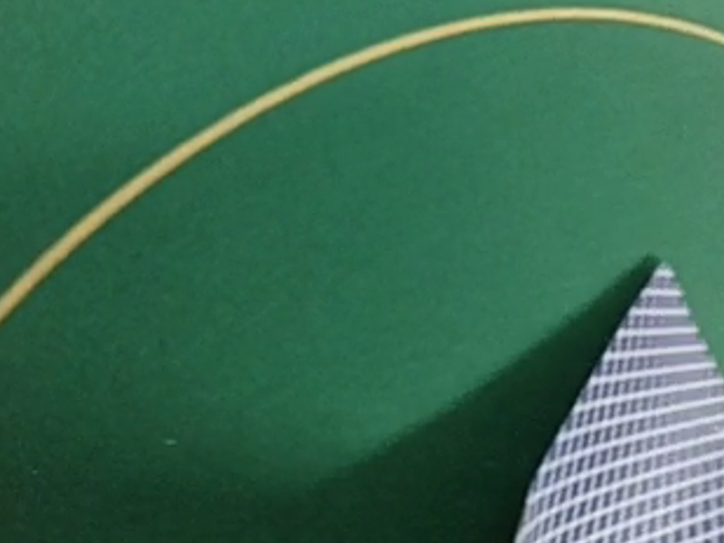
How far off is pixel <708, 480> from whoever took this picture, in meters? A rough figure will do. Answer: 0.13
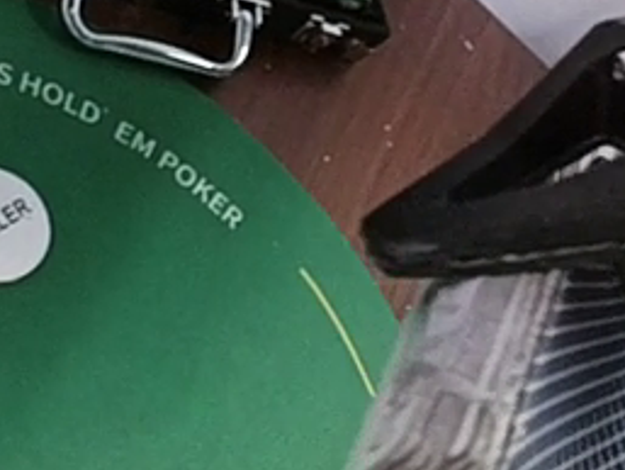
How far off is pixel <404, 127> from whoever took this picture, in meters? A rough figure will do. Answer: 0.49
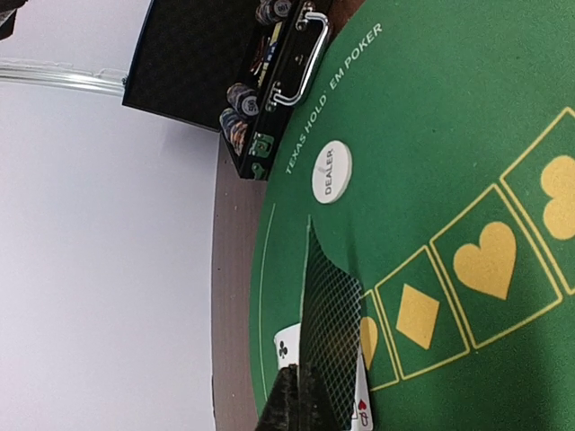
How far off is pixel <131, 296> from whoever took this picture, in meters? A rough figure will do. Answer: 0.49
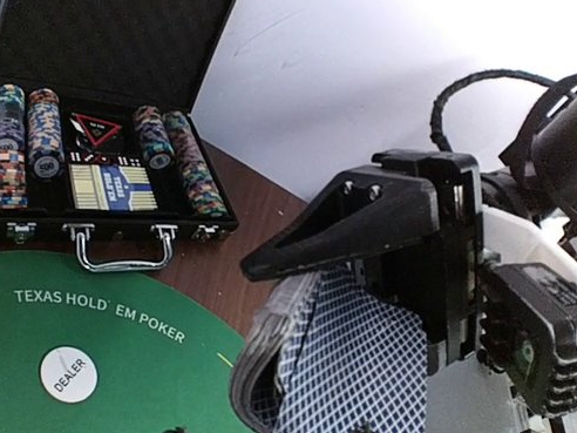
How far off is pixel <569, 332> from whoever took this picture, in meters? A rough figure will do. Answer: 0.09
